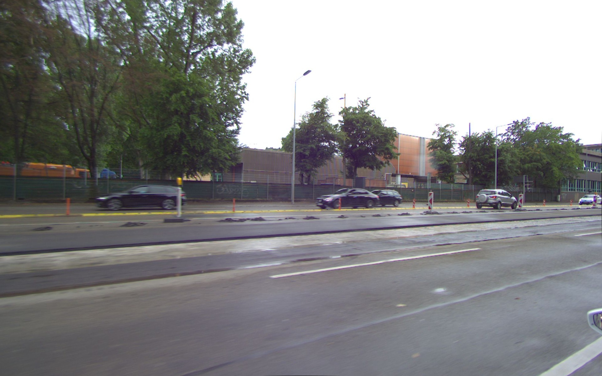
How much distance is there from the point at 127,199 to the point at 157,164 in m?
7.79

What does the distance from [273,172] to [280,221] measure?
40062mm

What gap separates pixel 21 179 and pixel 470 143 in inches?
2031

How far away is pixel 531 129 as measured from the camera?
5159 cm

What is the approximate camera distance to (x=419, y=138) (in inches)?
2713

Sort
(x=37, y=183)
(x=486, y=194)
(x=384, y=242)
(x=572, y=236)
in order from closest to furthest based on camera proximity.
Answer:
(x=384, y=242) < (x=572, y=236) < (x=37, y=183) < (x=486, y=194)

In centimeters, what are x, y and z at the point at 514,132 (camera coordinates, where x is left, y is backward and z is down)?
(-3744, -5472, -993)

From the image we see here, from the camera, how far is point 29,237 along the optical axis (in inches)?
290

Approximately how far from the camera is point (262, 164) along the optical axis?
4995 cm

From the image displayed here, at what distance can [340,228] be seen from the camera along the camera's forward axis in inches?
423

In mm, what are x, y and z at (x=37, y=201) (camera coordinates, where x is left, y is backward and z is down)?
(16140, -18714, 644)

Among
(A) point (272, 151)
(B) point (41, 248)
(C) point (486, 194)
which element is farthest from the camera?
(A) point (272, 151)

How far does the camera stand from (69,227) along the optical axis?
8.86 meters

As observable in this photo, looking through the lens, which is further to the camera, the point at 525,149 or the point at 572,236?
the point at 525,149

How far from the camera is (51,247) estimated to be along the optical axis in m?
6.67

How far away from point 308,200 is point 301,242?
1993 centimetres

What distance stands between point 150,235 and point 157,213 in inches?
243

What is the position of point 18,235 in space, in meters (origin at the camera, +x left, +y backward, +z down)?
(6.99, -7.59, 1.07)

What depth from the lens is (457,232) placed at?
34.5 ft

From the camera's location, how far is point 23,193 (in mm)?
19987

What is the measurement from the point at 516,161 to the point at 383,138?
31217mm

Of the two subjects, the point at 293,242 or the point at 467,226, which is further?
the point at 467,226

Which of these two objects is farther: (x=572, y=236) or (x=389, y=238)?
(x=572, y=236)
